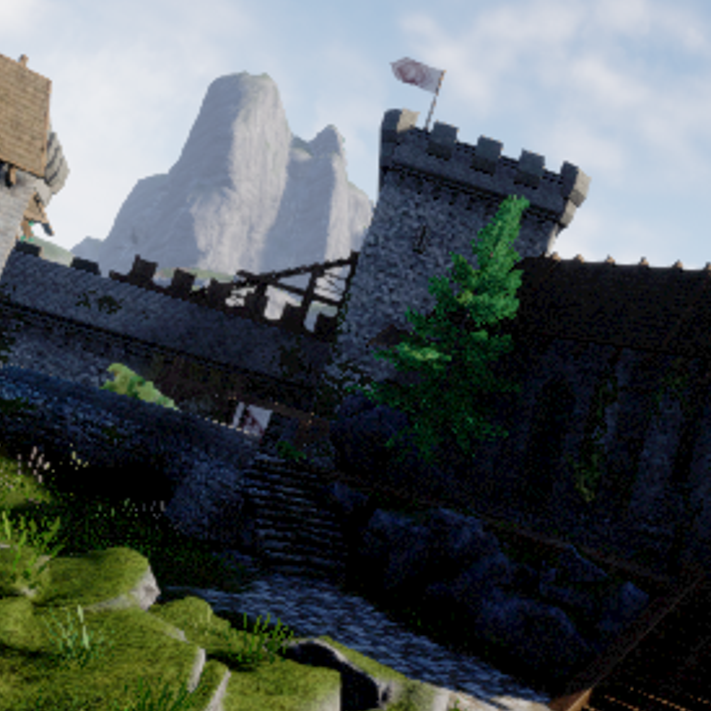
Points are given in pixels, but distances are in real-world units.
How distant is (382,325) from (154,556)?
28643 millimetres

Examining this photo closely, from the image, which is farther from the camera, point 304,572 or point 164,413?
point 164,413

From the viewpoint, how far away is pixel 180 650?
9076 millimetres

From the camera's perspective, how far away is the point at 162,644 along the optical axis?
917cm

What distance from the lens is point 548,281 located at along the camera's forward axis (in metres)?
28.1

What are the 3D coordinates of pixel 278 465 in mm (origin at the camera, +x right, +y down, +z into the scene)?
(-1832, 2967, 23534)

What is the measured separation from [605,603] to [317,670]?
22.9ft

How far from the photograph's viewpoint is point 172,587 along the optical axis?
598 inches

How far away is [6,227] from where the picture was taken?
25939mm

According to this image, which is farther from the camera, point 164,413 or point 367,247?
point 367,247

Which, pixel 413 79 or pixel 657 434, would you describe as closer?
pixel 657 434

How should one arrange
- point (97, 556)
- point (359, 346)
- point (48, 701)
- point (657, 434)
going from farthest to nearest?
point (359, 346), point (657, 434), point (97, 556), point (48, 701)

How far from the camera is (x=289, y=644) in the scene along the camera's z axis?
38.5ft

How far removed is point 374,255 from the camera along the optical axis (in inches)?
1785

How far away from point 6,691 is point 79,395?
1665cm

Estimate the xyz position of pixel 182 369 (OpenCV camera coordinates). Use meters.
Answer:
(-8.50, 0.69, 46.52)

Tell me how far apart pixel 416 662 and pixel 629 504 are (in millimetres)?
11190

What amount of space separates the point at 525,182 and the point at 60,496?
102ft

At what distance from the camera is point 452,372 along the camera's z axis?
87.4 ft

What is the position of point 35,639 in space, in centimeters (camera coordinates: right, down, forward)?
(-297, 275, 898)

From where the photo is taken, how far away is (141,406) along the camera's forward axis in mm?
23750

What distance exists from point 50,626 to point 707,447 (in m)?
14.7

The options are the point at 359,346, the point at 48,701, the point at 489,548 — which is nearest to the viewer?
the point at 48,701
